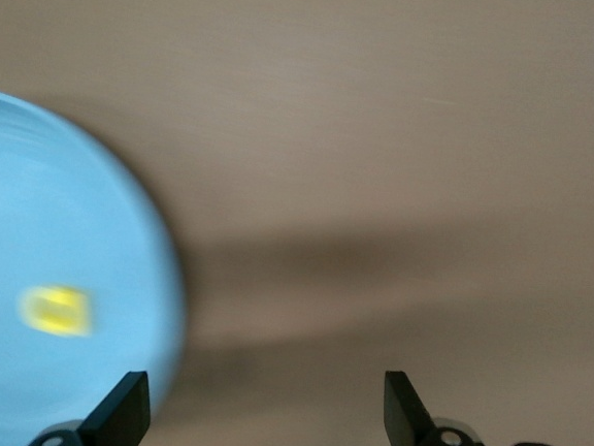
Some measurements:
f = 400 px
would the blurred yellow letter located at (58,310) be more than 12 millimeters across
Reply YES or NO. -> YES.
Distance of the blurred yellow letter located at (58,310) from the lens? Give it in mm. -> Approximately 209 millimeters.
